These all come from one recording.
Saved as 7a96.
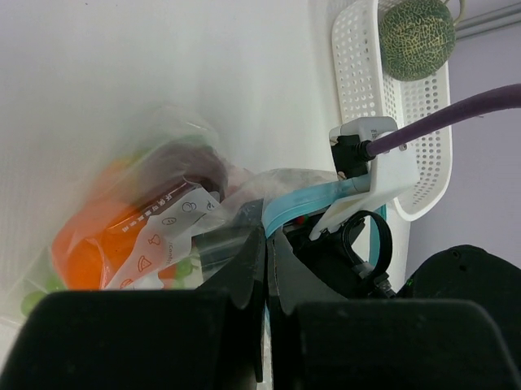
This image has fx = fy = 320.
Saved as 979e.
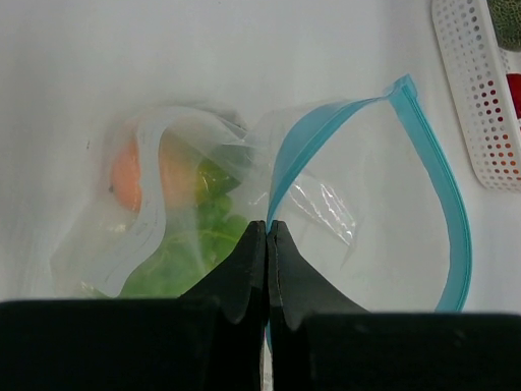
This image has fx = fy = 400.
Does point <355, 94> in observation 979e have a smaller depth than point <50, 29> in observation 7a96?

no

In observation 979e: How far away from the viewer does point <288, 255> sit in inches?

4.2

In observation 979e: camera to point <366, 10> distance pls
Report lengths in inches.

18.7

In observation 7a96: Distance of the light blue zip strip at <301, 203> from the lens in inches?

6.5

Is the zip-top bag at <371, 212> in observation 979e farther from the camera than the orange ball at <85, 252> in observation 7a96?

yes

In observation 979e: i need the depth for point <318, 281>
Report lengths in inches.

3.5

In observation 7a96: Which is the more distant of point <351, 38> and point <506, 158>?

point <506, 158>

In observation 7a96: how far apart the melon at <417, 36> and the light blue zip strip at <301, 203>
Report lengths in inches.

16.6

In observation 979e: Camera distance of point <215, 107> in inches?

14.2

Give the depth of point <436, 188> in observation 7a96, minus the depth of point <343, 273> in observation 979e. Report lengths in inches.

5.8

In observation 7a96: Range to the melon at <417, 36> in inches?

17.8

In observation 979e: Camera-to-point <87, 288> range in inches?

11.7

